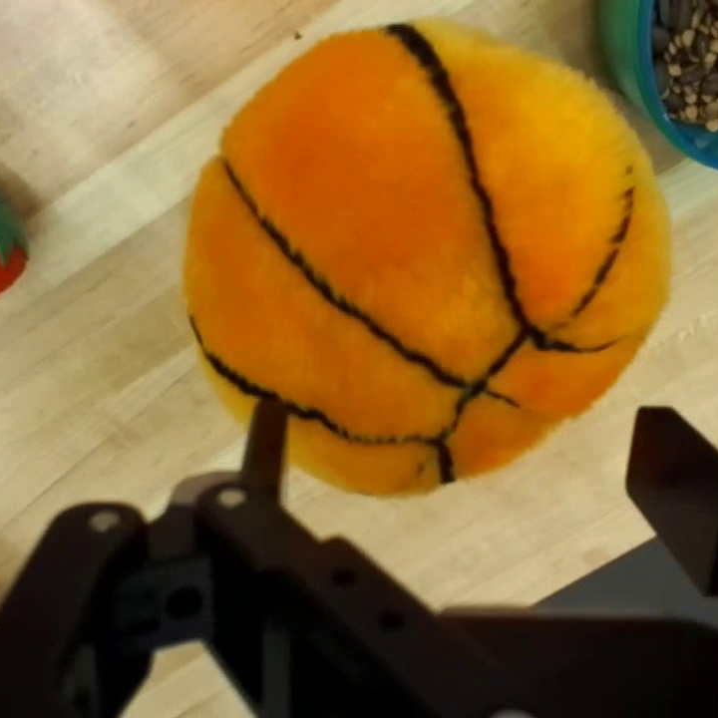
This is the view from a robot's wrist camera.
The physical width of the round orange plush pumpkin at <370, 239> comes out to 12 cm.
